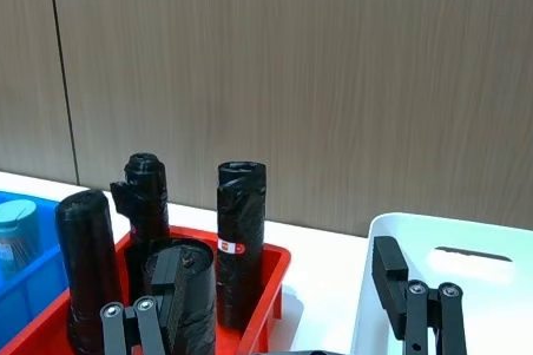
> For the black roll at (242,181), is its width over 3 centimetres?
Yes
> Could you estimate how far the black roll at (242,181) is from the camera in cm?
41.7 centimetres
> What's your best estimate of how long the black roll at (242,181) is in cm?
16.2 centimetres
